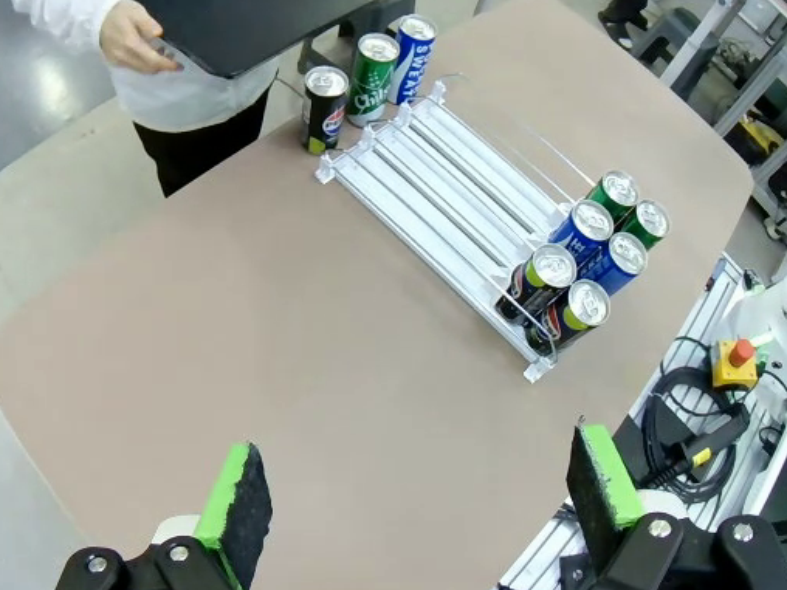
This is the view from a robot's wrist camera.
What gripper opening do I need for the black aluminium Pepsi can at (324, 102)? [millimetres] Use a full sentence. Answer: To grasp the black aluminium Pepsi can at (324, 102), the gripper must open about 50 millimetres.
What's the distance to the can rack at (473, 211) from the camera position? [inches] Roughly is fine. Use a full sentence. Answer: Relative to the camera, the can rack at (473, 211) sits at a depth of 29 inches.
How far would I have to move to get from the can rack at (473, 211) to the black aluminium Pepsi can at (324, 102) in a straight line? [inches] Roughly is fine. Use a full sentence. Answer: The actual distance between the can rack at (473, 211) and the black aluminium Pepsi can at (324, 102) is close to 10 inches.
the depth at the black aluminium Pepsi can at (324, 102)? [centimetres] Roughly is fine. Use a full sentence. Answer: The black aluminium Pepsi can at (324, 102) is at a depth of 64 centimetres.
